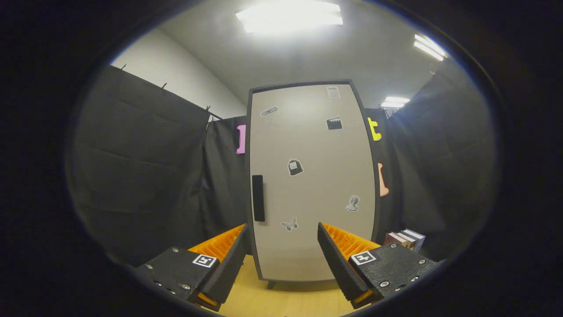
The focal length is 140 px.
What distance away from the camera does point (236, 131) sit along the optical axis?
1110 mm

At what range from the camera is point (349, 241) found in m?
0.10

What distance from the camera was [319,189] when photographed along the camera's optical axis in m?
0.36

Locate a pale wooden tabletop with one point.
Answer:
(281, 301)

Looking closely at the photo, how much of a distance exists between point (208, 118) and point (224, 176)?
78.1cm

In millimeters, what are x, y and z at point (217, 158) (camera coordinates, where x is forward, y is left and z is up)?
(1106, 565, 57)

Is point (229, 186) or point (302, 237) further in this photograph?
point (229, 186)

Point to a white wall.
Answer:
[176,75]

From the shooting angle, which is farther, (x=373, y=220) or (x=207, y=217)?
(x=207, y=217)

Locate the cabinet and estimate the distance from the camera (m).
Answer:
[310,180], 0.367 m

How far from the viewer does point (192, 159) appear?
1074 millimetres

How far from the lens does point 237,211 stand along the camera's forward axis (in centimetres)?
99.1

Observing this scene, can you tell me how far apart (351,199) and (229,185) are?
92.9cm

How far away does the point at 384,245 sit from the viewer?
0.07 metres

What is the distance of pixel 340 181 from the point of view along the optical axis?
1.150ft

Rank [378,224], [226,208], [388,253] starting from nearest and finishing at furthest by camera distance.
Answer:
[388,253], [378,224], [226,208]

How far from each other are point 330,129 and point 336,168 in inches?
4.83

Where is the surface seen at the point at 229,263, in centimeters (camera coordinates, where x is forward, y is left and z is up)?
(7.5, 4.1, -8.4)

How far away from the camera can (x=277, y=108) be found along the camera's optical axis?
1.355 ft

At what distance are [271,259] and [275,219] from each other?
165mm

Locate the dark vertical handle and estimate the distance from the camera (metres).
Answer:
[258,197], 0.374 metres
